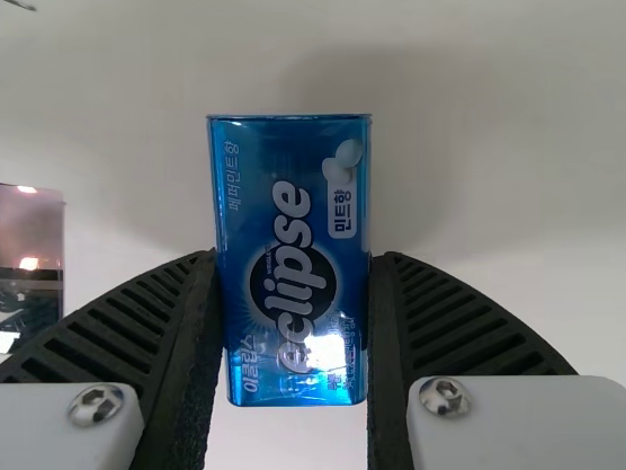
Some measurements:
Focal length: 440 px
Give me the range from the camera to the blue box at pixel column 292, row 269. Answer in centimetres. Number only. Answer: 10.6
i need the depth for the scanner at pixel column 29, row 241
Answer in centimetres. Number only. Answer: 14.6
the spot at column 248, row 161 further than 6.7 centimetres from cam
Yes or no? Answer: yes
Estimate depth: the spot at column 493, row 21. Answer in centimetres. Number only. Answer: 13.2
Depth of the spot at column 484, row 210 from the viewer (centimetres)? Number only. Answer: 14.3
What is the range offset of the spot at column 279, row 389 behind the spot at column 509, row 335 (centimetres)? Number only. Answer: 3.3
